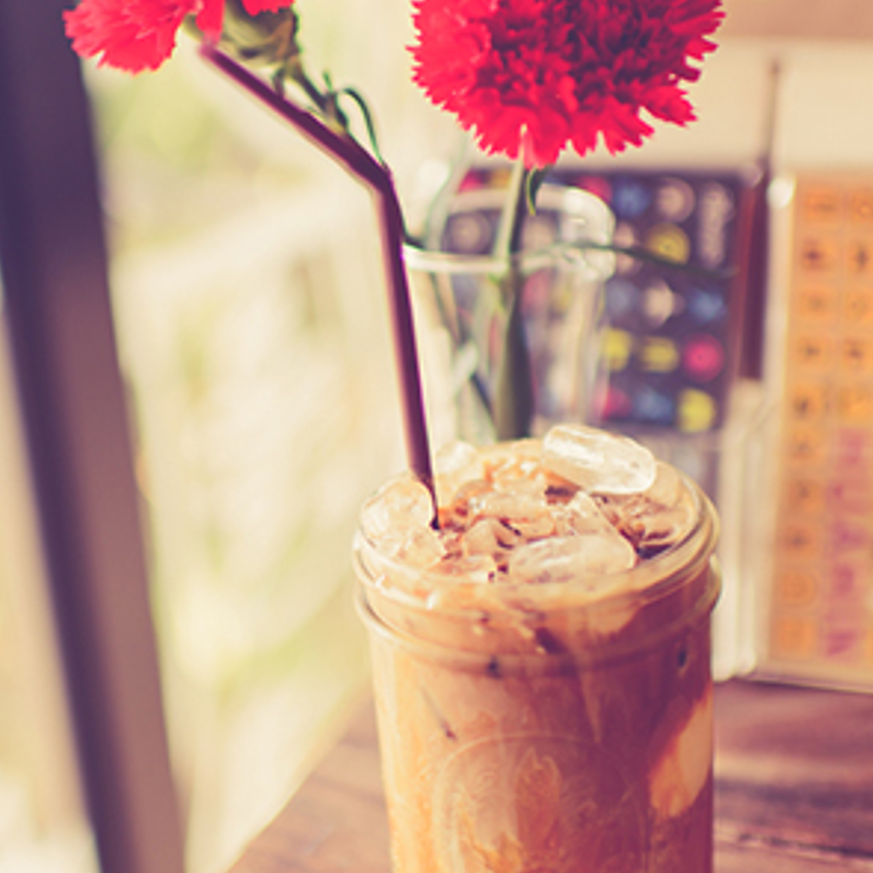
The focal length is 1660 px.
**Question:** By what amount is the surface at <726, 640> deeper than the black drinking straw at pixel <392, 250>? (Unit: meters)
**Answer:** Around 0.12 m deeper.

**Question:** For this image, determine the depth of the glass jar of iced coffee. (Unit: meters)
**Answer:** Around 0.35 m.

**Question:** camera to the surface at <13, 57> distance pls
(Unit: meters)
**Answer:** Close to 0.53 m.

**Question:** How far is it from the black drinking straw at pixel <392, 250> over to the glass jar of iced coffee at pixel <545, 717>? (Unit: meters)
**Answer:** It's about 0.11 m.

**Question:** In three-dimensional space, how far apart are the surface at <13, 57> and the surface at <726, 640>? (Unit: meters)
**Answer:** The distance is about 0.29 m.

